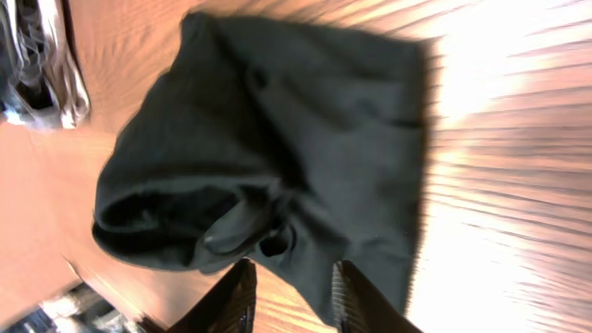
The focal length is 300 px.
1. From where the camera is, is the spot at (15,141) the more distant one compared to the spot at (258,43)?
Yes.
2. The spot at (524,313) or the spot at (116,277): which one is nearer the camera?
Going with the spot at (524,313).
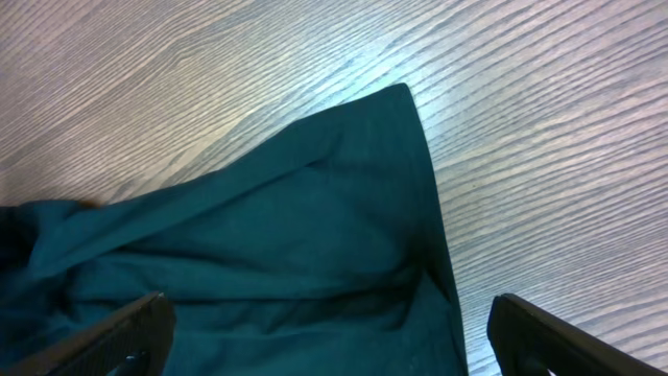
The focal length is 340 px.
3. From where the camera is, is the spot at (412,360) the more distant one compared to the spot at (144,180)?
No.
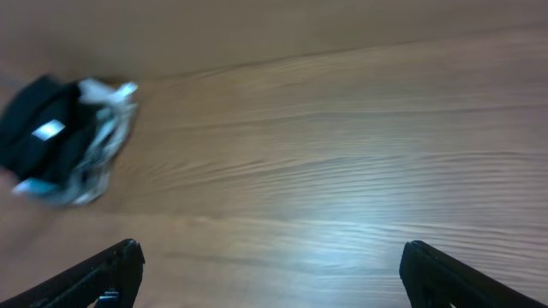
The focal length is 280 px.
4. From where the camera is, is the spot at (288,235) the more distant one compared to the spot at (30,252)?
No.
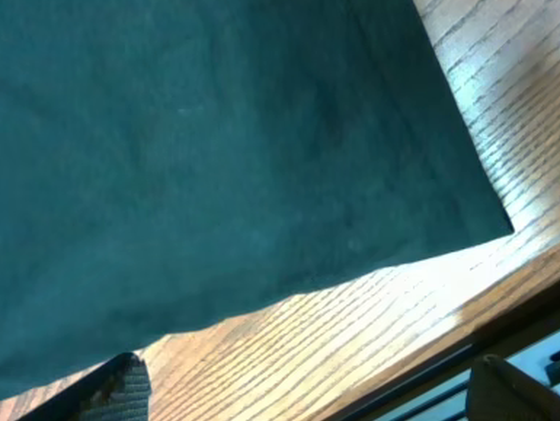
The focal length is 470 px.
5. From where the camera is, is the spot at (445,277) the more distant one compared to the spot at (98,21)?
Yes.
